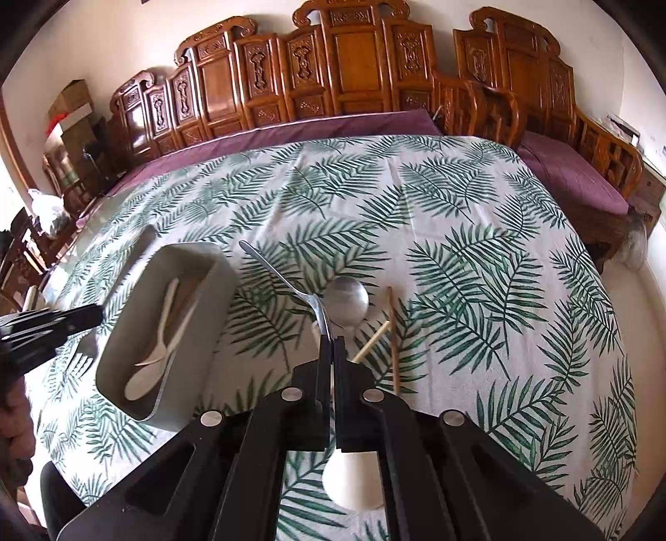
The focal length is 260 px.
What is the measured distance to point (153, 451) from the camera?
0.17 m

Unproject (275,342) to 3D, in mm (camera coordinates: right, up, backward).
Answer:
(-54, -60, -241)

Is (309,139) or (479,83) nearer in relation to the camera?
(479,83)

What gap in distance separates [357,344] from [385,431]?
0.17 m

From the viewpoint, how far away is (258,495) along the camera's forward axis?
3.9cm

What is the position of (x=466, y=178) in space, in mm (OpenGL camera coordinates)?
(231, 176, -371)

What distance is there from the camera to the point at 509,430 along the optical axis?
15.2 cm

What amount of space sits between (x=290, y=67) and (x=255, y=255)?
3.600 feet

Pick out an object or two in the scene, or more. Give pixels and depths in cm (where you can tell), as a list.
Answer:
- palm-leaf cloth (458,250): 27.8 cm
- white spoon (354,483)
- large metal spoon (348,302): 24.4 cm

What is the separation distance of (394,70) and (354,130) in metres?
0.41

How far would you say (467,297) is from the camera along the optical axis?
23.9 centimetres

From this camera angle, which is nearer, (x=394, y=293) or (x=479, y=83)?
(x=394, y=293)

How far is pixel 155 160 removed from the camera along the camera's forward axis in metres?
1.17

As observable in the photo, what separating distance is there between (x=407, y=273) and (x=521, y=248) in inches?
6.65

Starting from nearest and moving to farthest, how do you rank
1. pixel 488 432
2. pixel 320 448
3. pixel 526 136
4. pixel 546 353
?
pixel 320 448, pixel 488 432, pixel 546 353, pixel 526 136

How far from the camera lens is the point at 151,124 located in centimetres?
107.3

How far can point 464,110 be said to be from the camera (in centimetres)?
55.7

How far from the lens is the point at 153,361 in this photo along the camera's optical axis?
23.4 centimetres
